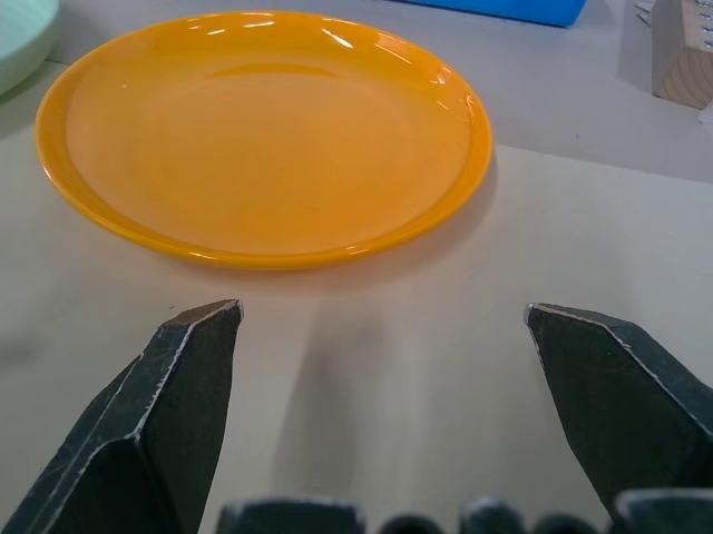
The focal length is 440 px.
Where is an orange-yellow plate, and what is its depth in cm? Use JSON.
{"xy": [267, 132], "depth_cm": 21.2}
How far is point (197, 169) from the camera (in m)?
0.19
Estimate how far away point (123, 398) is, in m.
0.06
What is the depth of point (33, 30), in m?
0.23
